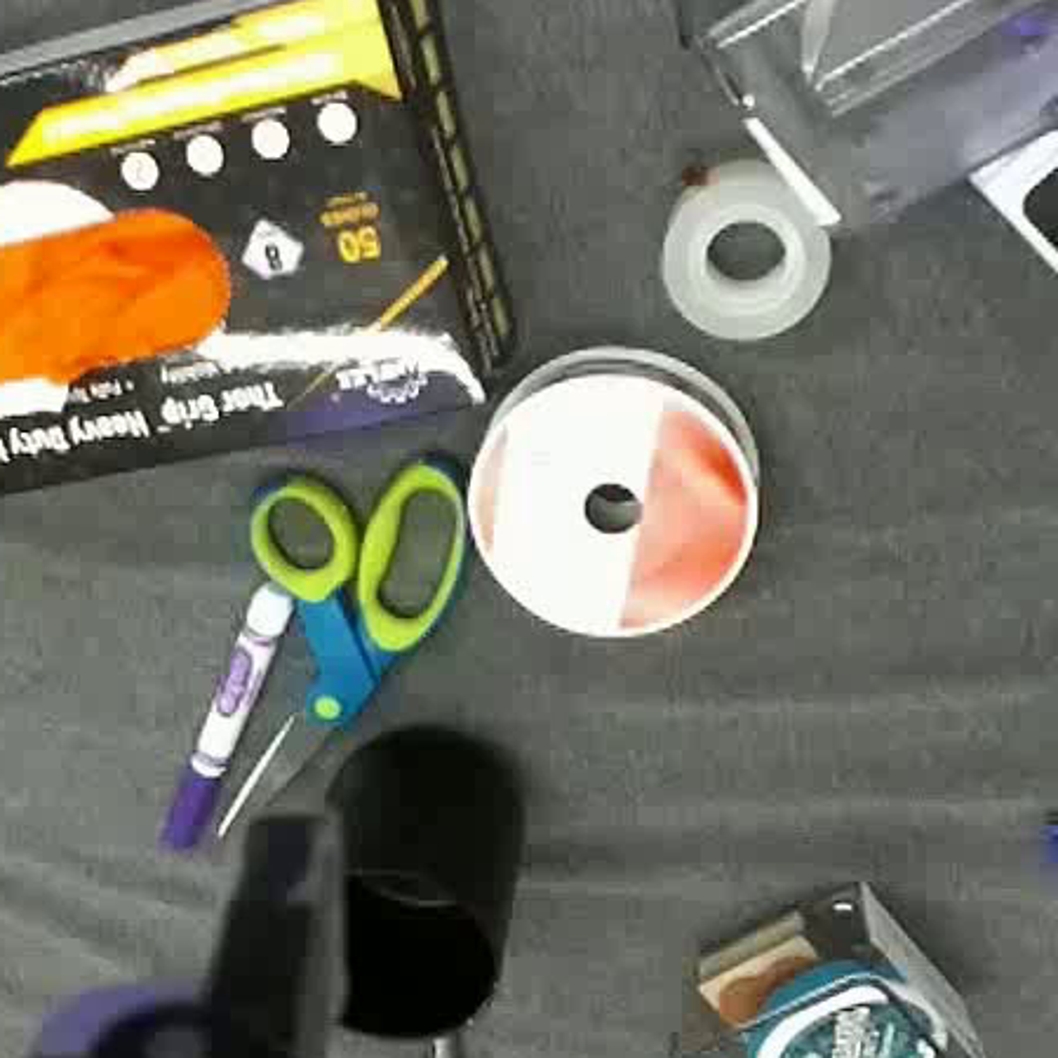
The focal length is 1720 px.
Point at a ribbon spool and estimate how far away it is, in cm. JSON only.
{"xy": [612, 445], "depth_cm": 59.2}
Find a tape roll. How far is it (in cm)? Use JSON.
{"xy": [744, 309], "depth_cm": 57.3}
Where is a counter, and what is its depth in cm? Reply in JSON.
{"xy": [988, 600], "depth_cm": 63.0}
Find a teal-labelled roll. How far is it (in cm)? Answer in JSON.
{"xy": [847, 1052], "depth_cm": 69.0}
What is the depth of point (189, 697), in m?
0.70
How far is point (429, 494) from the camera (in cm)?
63.9
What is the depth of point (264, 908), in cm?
13.7
